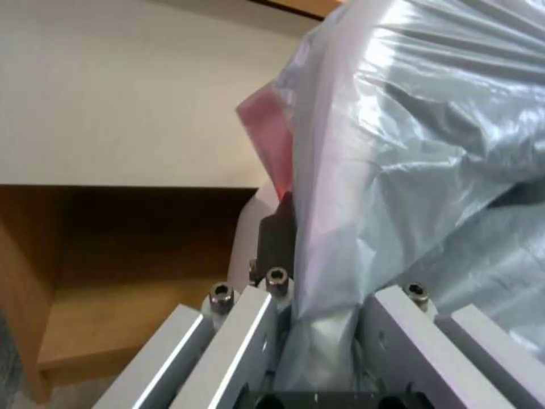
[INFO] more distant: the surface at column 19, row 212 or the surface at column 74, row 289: the surface at column 74, row 289
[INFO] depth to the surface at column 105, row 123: 22.8 centimetres
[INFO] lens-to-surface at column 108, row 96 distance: 21.9 centimetres
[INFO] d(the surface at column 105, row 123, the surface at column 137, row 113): 2.6 centimetres
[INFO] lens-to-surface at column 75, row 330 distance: 39.5 centimetres
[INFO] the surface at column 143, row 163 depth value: 25.7 centimetres
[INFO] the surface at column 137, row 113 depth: 23.3 centimetres
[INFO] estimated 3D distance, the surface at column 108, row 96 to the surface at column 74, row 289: 32.4 centimetres
